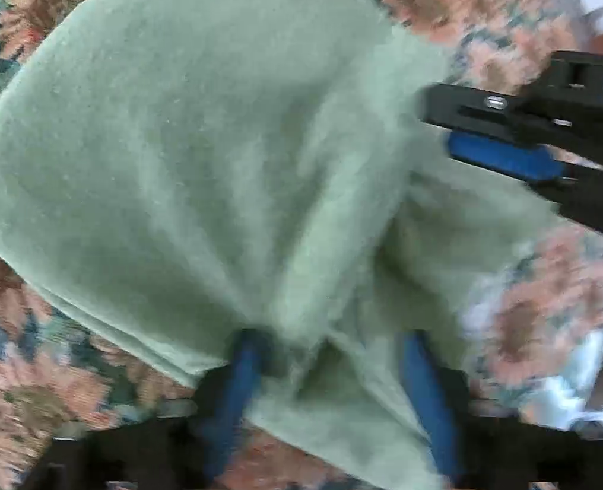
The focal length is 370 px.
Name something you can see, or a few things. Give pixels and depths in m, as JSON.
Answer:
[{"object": "green cloth", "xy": [195, 147], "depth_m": 0.120}]

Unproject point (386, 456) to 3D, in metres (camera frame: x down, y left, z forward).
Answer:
(0.085, -0.032, 0.125)

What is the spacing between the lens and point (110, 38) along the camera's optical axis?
0.10 m

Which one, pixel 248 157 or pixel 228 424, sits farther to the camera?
pixel 248 157

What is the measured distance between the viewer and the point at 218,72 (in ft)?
0.40

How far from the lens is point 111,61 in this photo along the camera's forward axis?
10.7cm

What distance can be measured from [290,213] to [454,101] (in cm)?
7.1

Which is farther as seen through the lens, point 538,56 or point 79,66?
point 538,56

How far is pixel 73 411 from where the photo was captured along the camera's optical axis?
116 mm

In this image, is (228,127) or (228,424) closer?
(228,424)

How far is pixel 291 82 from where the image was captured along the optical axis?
13.2 centimetres

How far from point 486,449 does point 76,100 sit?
15.7 cm

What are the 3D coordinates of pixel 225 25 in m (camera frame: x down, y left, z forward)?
(-0.085, 0.032, 0.122)

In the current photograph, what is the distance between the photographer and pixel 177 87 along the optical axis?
0.384 feet

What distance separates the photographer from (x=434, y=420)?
76mm

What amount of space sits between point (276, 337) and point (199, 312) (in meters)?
0.03

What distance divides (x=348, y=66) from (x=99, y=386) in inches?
6.56

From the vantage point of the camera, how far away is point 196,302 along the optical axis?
119 mm
